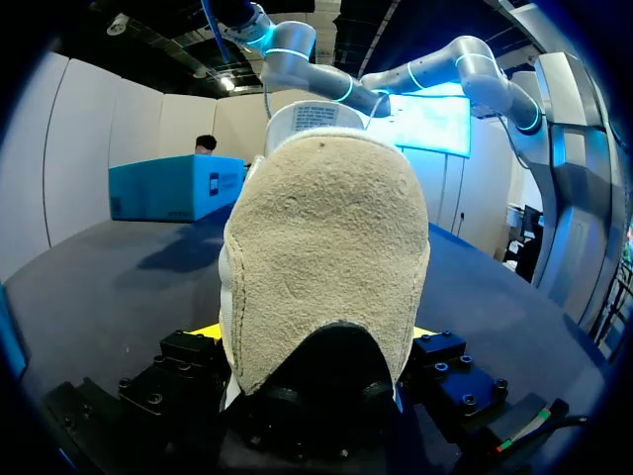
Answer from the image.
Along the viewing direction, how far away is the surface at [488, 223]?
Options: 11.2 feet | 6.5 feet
6.5 feet
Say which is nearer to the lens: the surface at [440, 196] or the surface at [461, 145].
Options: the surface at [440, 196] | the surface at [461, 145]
the surface at [461, 145]
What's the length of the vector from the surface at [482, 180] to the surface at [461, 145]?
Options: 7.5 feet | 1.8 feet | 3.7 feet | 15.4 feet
3.7 feet
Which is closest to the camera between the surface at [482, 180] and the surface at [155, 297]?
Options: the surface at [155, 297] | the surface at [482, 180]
the surface at [155, 297]
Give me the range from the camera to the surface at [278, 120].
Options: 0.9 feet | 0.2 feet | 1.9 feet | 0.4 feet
0.4 feet
